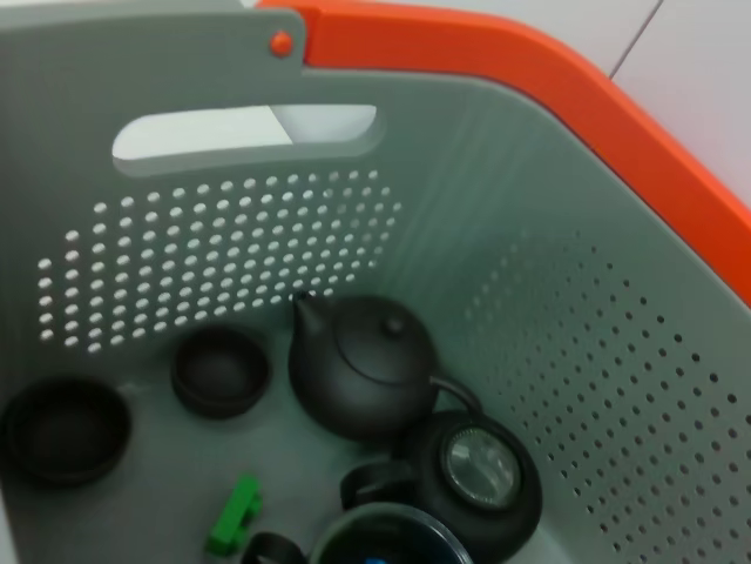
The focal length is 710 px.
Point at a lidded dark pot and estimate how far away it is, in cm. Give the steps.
Location: (475, 471)
Edge pixels: (393, 453), (541, 514)
Size in pixels = √((541 − 393)² + (514 − 453)²) = 160 px
Actual size ≈ 7.4 cm
Depth = focal length × actual size ÷ size in pixels = 710 × 7.4 ÷ 160 = 32.8 cm
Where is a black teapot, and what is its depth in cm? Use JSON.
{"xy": [362, 368], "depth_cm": 33.8}
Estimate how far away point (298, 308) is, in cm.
36.1
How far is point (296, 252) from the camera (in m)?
0.349
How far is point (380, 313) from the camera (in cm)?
35.8
